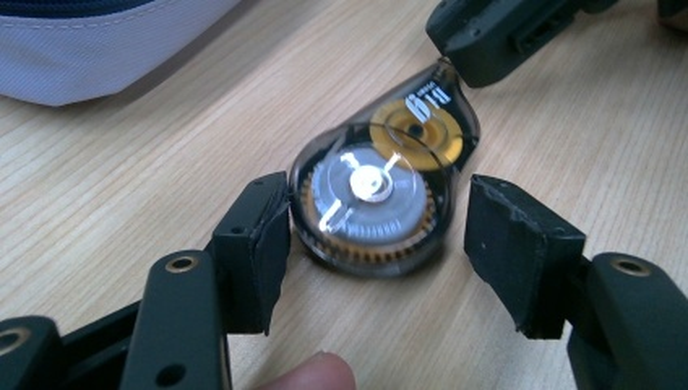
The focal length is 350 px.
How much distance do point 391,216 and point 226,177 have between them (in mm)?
62

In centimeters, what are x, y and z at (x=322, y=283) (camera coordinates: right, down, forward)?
(-0.7, 2.6, 10.5)

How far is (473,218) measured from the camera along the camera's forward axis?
8.9cm

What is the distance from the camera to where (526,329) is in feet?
0.225

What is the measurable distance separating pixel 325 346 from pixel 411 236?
0.126 ft

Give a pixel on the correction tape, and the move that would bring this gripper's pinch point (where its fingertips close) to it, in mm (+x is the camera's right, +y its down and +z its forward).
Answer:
(382, 195), offset (0, -7, -20)

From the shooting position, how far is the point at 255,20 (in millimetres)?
166

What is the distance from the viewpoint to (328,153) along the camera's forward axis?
100mm

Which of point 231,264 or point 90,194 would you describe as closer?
point 231,264

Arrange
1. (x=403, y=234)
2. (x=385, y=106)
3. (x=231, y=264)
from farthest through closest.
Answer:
(x=385, y=106)
(x=403, y=234)
(x=231, y=264)

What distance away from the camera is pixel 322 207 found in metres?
0.095

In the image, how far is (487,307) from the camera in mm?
102

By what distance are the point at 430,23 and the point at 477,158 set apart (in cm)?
5.7

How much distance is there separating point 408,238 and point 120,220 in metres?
0.092

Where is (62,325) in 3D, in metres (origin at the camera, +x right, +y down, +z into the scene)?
(-0.079, 0.036, 0.097)

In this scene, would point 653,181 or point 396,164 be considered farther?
point 653,181

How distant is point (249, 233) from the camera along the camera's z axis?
0.065m

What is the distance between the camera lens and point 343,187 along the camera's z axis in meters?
0.096
